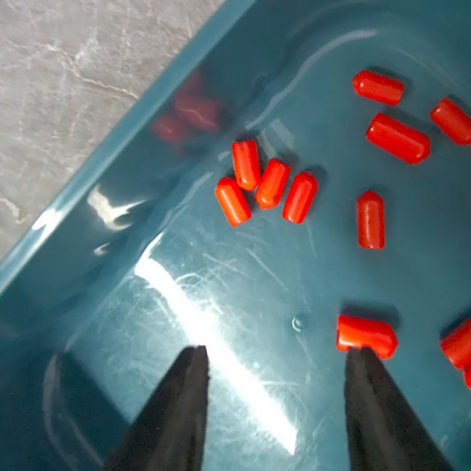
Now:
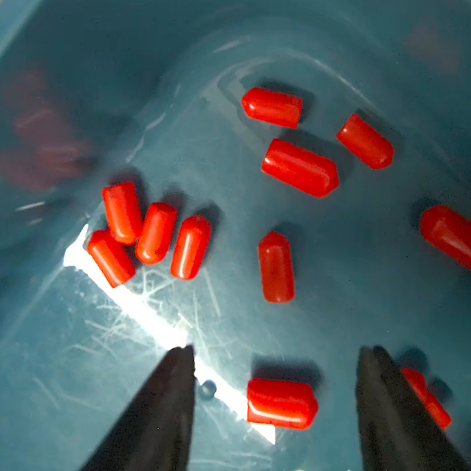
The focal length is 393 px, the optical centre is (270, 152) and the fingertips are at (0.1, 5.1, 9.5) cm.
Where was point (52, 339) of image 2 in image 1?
[174, 266]
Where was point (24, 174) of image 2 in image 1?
[176, 132]
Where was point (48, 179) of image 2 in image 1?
[191, 135]
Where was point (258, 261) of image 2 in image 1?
[355, 214]
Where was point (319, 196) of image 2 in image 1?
[413, 163]
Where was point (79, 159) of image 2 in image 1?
[217, 119]
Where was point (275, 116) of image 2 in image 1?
[379, 94]
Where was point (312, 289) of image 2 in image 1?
[399, 243]
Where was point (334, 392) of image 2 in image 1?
[411, 332]
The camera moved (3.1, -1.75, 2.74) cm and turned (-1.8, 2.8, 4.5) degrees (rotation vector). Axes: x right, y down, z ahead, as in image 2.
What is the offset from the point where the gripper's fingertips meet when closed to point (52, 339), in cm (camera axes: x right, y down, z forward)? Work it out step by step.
Same point in image 1: (174, 266)
Lens distortion: small
Corrected for the turn = (174, 266) rotated by (1.8, -2.8, -4.5) degrees = (163, 262)
Parallax in x = 163 - 52 = 111 px
Pixels from centre = 163 - 270 = -107 px
Depth = (focal length * move right - pixels from centre * move ahead) / parallax = (393 * 3.1 - (-107) * 2.74) / 111 = (1218.3 - (-293.18)) / 111 = 1511.48 / 111 = 13.6 cm
Right of the camera: about -7.6 cm
Down from the camera: about 6.1 cm
Offset = (right, down, depth) - fingertips = (-7.6, 6.1, 13.6) - (0.1, 5.1, 9.5) = (-7.7, 1.0, 4.1) cm
Is that point where the fingertips would close? no
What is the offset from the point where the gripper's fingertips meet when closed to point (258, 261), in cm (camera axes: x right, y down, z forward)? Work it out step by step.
Same point in image 1: (355, 214)
Lens distortion: small
Corrected for the turn = (355, 214) rotated by (1.8, -2.8, -4.5) degrees = (339, 195)
Parallax in x = 339 - 258 = 81 px
Pixels from centre = 339 - 270 = 69 px
Depth = (focal length * move right - pixels from centre * move ahead) / parallax = (393 * 3.1 - 69 * 2.74) / 81 = (1218.3 - 189.06) / 81 = 1029.24 / 81 = 12.7 cm
Right of the camera: about -0.4 cm
Down from the camera: about 3.3 cm
Offset = (right, down, depth) - fingertips = (-0.4, 3.3, 12.7) - (0.1, 5.1, 9.5) = (-0.5, -1.8, 3.2) cm
Is that point where the fingertips would close? no
